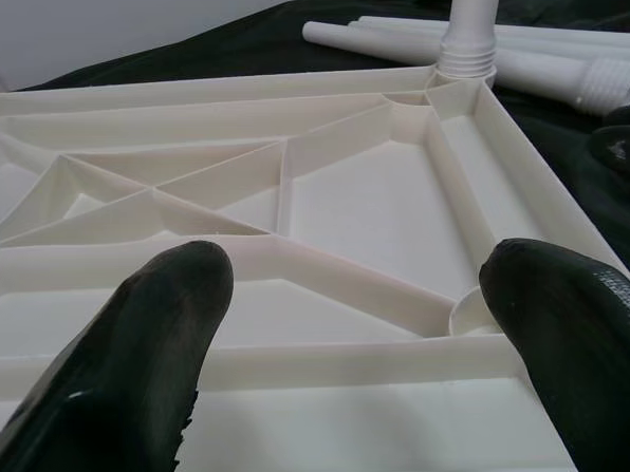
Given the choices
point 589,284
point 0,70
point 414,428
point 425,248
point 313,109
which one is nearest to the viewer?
point 589,284

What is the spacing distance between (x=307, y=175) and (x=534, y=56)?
276 mm

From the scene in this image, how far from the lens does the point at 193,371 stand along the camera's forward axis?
8.3 cm

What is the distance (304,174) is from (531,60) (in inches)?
10.68

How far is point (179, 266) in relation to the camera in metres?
0.08

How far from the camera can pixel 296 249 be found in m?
0.23

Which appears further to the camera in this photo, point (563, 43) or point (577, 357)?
point (563, 43)

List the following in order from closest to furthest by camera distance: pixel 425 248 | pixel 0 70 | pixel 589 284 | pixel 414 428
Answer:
1. pixel 589 284
2. pixel 414 428
3. pixel 425 248
4. pixel 0 70

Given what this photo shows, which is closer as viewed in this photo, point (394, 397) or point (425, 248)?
point (394, 397)

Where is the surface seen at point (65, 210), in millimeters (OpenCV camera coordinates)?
(-176, -18, 301)

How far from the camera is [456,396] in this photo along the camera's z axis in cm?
17.8

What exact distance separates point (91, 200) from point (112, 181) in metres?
0.04

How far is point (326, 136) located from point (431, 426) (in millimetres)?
223

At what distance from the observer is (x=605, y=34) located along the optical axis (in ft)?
1.51

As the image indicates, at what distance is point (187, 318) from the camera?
0.08m

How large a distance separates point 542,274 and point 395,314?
5.50 inches

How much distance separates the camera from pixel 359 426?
173mm

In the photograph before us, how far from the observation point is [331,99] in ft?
1.19

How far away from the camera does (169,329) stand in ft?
0.23

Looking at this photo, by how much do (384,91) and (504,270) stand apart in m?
0.33

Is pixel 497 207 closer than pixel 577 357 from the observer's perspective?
No

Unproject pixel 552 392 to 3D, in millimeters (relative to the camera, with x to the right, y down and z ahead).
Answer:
(43, 29, 75)

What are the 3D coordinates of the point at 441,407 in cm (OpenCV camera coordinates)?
(5.3, 7.2, 17.6)
